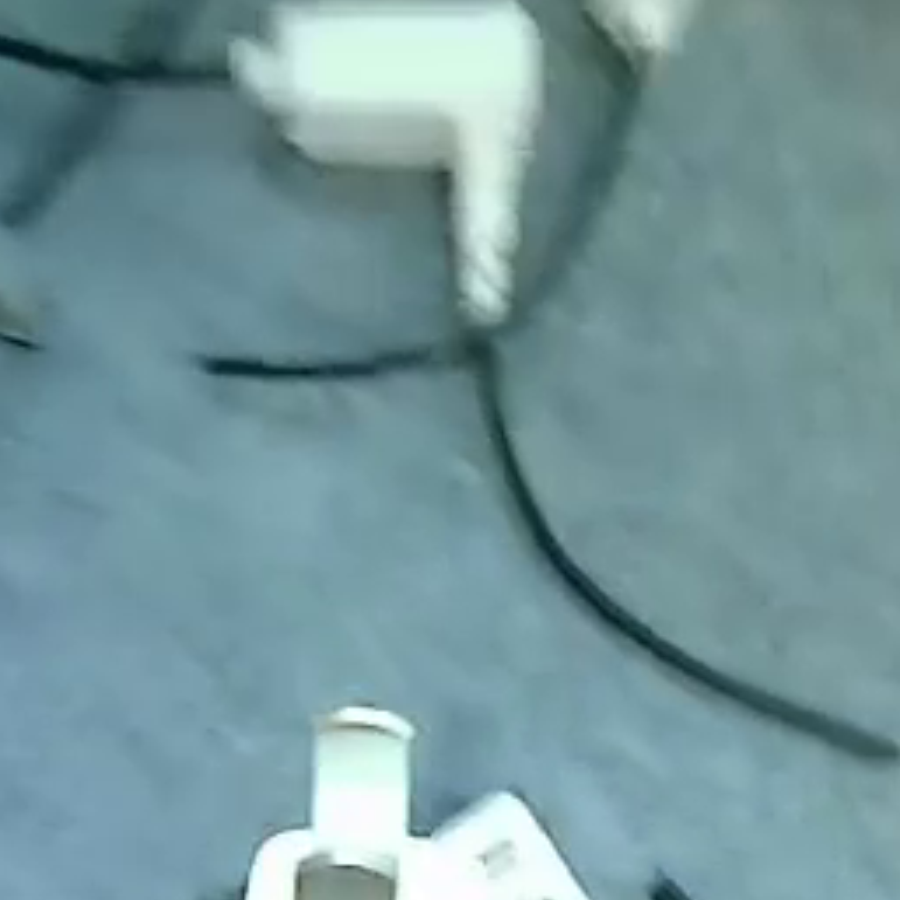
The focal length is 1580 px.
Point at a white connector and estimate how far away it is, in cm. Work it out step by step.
Pixel: (372, 78)
Opposite edges: (385, 165), (531, 19)
Apparent span = √((531 − 385)² + (165 − 19)²) = 206 px
Actual span ≈ 4.0 cm
Distance from the camera = focal length × actual span / apparent span = 1580 × 4.0 / 206 = 30.7 cm
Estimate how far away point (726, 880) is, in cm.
30.8
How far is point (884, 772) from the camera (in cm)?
31.3
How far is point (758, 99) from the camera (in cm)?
32.9
